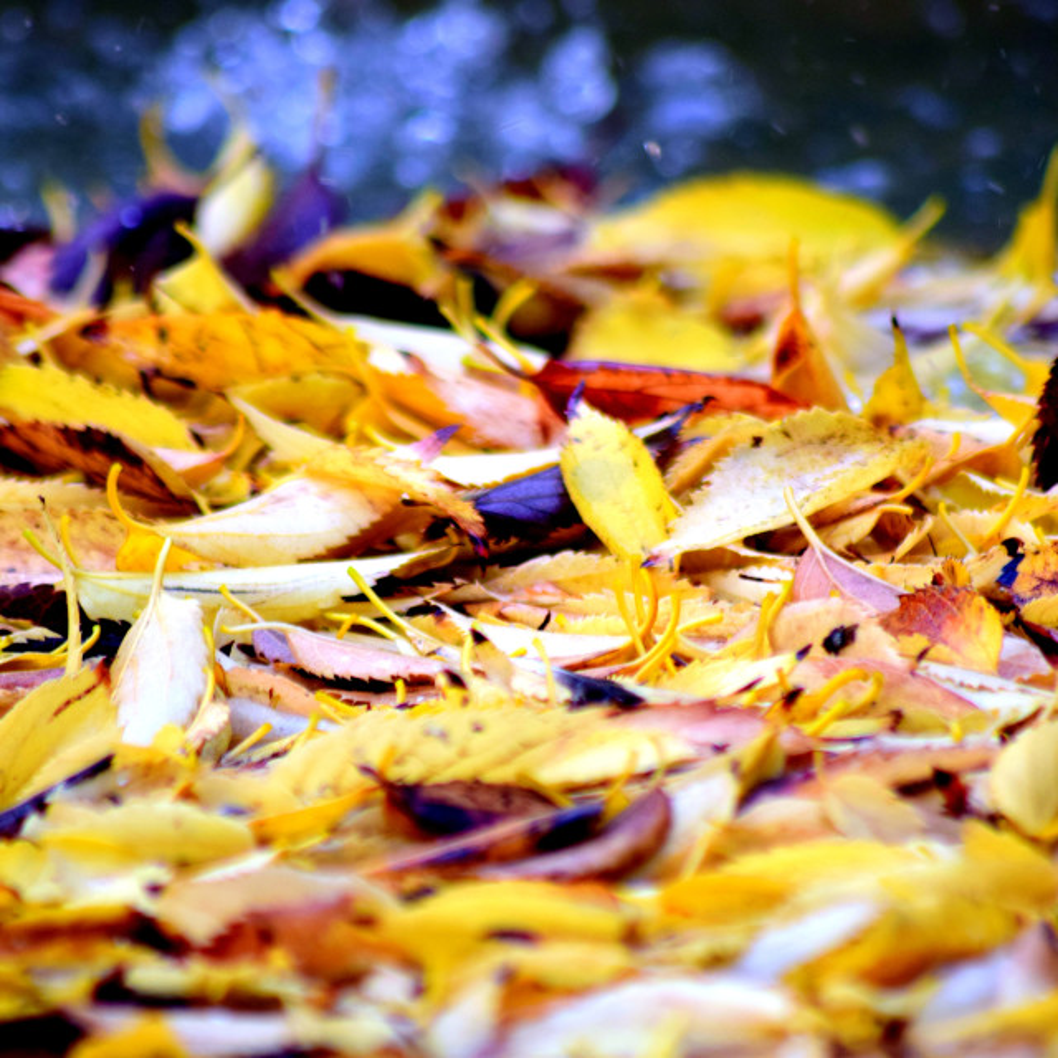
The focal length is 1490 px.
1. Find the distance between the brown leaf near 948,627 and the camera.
9.8 inches.
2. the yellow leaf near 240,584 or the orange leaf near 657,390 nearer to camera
The yellow leaf.
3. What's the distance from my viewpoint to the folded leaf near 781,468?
11.2 inches.
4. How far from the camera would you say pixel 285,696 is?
10.0 inches.
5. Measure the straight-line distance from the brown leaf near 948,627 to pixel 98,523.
6.2 inches.
